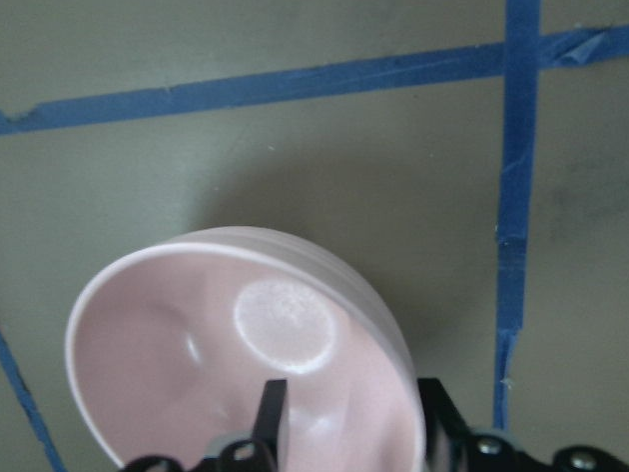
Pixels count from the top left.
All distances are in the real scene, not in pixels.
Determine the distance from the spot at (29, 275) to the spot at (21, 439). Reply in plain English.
Roughly 116 mm.
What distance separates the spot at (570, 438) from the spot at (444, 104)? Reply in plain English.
The distance is about 155 mm.
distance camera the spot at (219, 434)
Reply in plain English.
It's 183 mm away.
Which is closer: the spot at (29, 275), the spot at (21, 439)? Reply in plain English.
Closer: the spot at (29, 275)
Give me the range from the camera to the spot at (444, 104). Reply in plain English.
Approximately 153 mm.
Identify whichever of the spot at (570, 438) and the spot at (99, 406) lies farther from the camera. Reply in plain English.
the spot at (570, 438)
